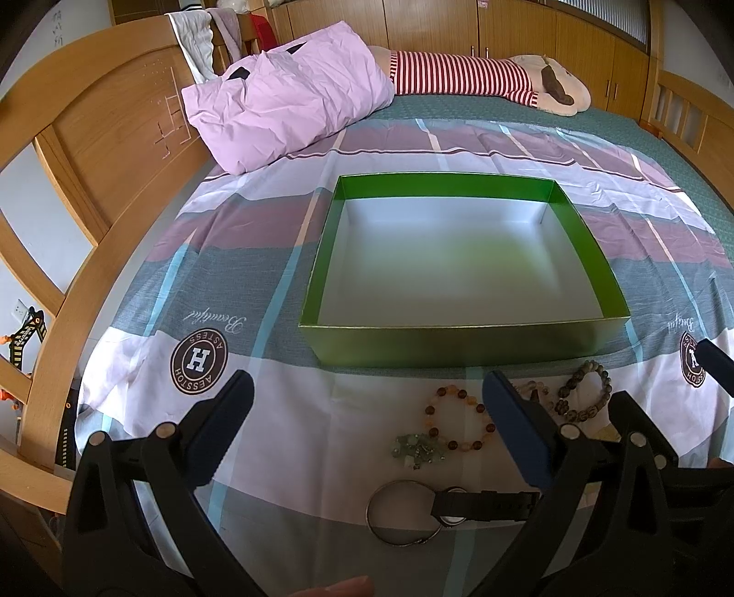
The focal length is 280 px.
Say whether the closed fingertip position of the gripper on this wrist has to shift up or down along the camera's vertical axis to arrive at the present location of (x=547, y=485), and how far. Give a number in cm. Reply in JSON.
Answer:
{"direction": "down", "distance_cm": 1.9}

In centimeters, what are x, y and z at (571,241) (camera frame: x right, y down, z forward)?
(23.8, -5.9, 26.1)

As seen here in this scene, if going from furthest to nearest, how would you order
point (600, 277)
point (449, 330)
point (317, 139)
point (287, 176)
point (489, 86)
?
point (489, 86) > point (317, 139) > point (287, 176) > point (600, 277) > point (449, 330)

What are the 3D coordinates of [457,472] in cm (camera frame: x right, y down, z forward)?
(7.2, 14.4, 18.3)

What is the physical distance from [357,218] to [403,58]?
0.816 meters

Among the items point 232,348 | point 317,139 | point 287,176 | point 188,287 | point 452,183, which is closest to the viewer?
point 232,348

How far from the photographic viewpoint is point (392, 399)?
0.752 ft

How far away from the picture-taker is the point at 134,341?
292mm

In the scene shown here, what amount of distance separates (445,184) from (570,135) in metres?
0.588

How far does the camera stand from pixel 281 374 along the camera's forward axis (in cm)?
25.4

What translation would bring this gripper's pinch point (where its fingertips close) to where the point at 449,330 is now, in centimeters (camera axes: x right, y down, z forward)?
(5.7, -0.8, 5.5)

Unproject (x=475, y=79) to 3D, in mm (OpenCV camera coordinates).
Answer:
(382, -750, 734)

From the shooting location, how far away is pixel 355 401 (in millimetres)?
232

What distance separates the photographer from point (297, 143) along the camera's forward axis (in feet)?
1.786

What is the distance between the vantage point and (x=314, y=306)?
9.10 inches

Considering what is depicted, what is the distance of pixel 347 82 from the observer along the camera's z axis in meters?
0.572

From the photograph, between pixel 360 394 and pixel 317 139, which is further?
pixel 317 139

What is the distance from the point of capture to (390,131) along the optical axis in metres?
0.576

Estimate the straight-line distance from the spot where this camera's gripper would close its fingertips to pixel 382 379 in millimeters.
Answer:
120

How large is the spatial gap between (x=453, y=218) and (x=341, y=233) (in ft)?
0.481

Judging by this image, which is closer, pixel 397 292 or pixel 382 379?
pixel 382 379

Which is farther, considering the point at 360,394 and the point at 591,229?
the point at 591,229

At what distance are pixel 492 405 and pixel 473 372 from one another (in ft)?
0.484

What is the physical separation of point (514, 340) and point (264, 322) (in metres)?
0.247

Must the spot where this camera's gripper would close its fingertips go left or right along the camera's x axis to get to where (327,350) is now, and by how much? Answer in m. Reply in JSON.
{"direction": "left", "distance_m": 0.032}

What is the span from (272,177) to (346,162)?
14.8 cm

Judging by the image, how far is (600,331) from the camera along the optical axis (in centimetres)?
17.8
